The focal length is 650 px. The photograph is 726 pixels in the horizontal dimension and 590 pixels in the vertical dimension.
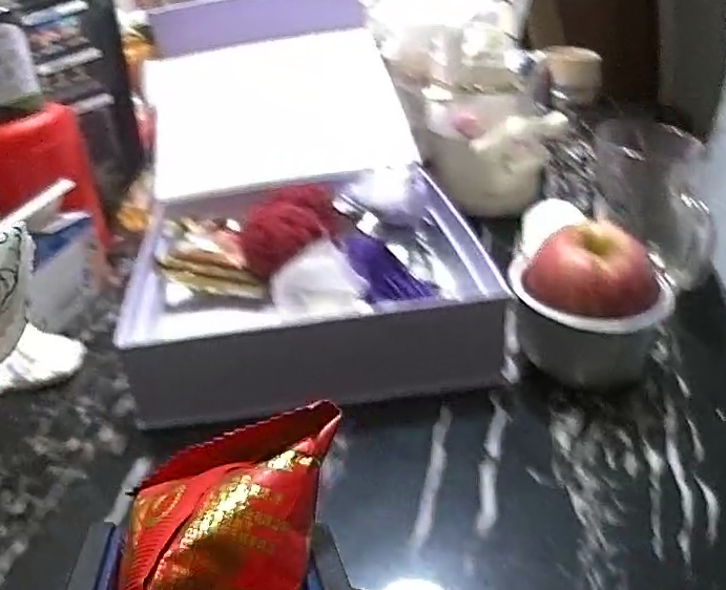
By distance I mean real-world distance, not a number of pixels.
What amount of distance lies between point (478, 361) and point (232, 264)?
0.639 feet

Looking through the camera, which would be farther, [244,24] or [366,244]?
[244,24]

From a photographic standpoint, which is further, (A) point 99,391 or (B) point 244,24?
(B) point 244,24

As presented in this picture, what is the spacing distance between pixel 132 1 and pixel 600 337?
1.007 metres

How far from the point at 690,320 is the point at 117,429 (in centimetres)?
39.8

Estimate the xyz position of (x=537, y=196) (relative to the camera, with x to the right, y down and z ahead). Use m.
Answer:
(0.174, -0.097, 0.619)

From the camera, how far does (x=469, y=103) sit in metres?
0.520

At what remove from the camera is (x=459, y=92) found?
522mm

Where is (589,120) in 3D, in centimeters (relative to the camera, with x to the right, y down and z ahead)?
(32.8, -24.7, 85.7)

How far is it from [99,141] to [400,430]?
0.436 m

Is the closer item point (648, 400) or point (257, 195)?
point (648, 400)

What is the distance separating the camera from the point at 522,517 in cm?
29.2

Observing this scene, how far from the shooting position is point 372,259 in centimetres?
43.9

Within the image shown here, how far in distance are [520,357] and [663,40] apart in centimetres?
385.1

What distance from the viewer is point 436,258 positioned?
0.494 meters

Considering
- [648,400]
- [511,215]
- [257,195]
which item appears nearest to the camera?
[648,400]

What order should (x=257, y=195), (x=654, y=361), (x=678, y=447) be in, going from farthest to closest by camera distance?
(x=257, y=195) > (x=654, y=361) > (x=678, y=447)

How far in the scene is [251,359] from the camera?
1.143 feet

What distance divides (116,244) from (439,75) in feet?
1.107

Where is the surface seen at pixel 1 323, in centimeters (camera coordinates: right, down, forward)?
(-7.7, 0.5, 12.4)

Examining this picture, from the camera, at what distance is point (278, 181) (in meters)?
0.531

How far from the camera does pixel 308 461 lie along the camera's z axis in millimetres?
106

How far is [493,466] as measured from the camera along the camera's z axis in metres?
0.321
